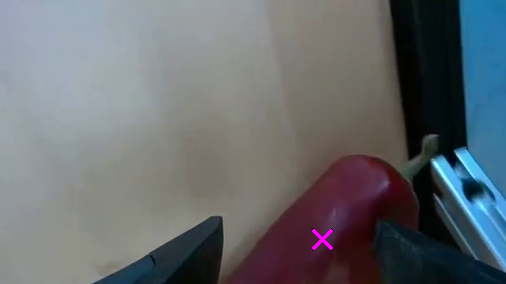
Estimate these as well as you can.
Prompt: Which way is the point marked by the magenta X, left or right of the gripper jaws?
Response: Easy: right.

